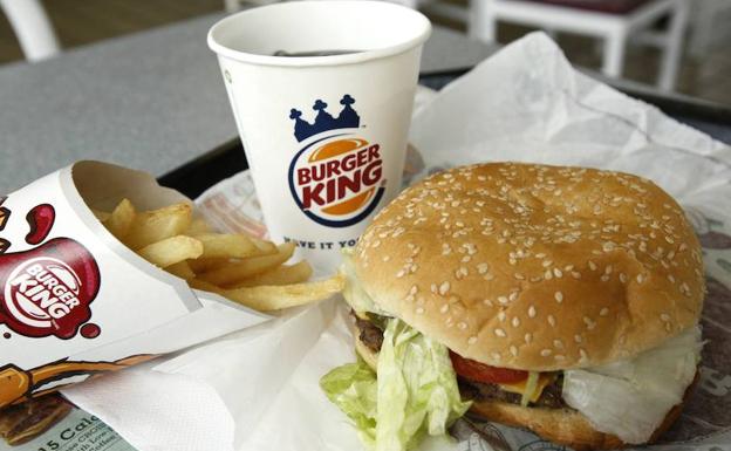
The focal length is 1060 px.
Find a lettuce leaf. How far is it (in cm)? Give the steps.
Location: (635, 388)
Opposite edges: (581, 412), (698, 357)
Apparent size = sqrt((698 - 581)**2 + (412 - 357)**2) = 129 px
Real size ~ 4.3 cm
Distance = focal length * real size / apparent size = 1060 * 4.3 / 129 = 35.3 cm
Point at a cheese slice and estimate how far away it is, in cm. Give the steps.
Location: (523, 385)
Opposite edges: (501, 389), (554, 380)
Apparent size = sqrt((554 - 501)**2 + (389 - 380)**2) = 54 px
Real size ~ 1.8 cm
Distance = focal length * real size / apparent size = 1060 * 1.8 / 54 = 35.3 cm
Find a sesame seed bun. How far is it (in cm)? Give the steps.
Location: (535, 264)
Opposite edges: (355, 252), (702, 275)
Apparent size = sqrt((702 - 355)**2 + (275 - 252)**2) = 348 px
Real size ~ 11.6 cm
Distance = focal length * real size / apparent size = 1060 * 11.6 / 348 = 35.3 cm
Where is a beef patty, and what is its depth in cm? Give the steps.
Location: (469, 387)
Opposite edges: (359, 335), (562, 408)
Apparent size = sqrt((562 - 359)**2 + (408 - 335)**2) = 216 px
Real size ~ 7.4 cm
Distance = focal length * real size / apparent size = 1060 * 7.4 / 216 = 36.3 cm
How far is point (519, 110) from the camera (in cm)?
50.1
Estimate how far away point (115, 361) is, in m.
0.37
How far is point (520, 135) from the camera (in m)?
0.49
